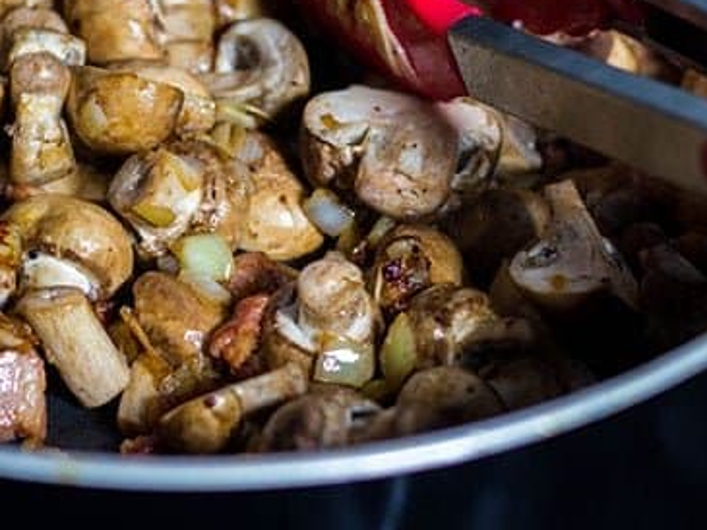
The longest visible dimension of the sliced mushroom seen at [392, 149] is 43 mm.
